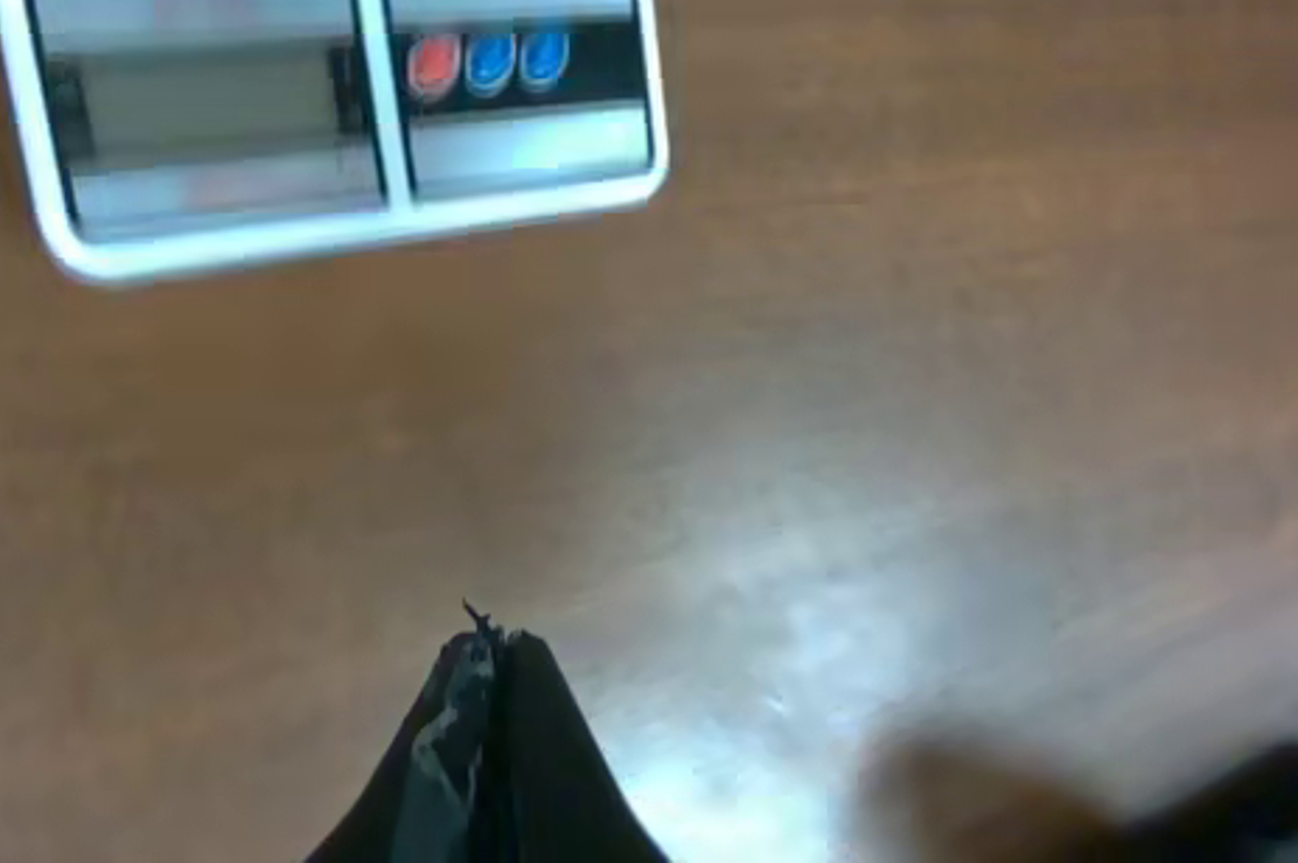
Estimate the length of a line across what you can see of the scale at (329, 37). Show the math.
Physical size ~ 15.1 cm
Edge pixels: (7, 72), (651, 1)
Apparent size = sqrt((651 - 7)**2 + (72 - 1)**2) = 648 px
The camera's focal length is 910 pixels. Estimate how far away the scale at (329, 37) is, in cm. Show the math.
Distance from the camera = focal length * physical size / apparent size = 910 * 15.1 / 648 = 21.2 cm
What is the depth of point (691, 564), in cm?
25.7
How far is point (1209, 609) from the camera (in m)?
0.342
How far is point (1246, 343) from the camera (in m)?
0.357
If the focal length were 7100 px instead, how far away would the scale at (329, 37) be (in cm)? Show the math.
Distance from the camera = focal length * physical size / apparent size = 7100 * 15.1 / 648 = 165.4 cm
